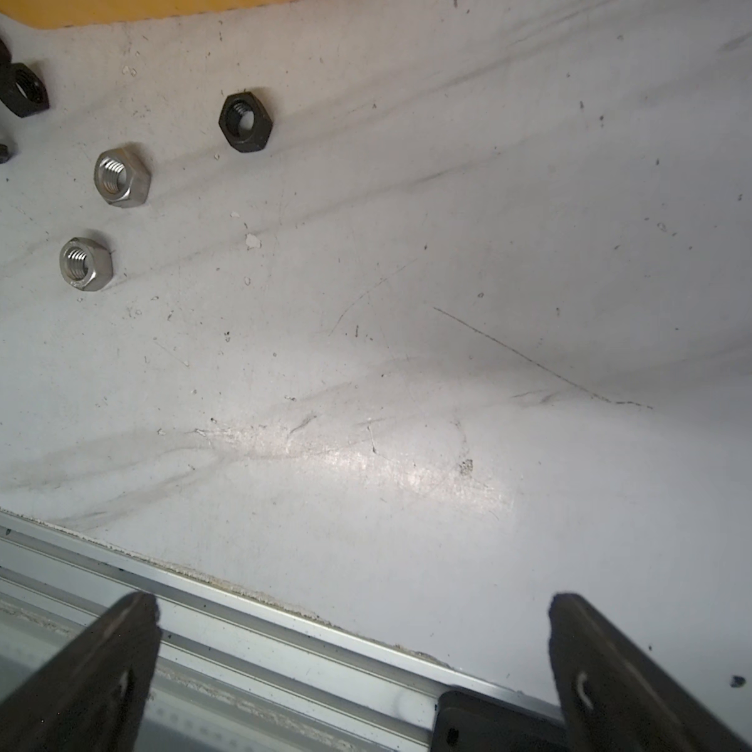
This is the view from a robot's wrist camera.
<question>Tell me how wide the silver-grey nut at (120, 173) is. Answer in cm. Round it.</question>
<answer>about 3 cm</answer>
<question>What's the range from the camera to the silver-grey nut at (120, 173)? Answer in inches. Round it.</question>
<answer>about 9 in</answer>
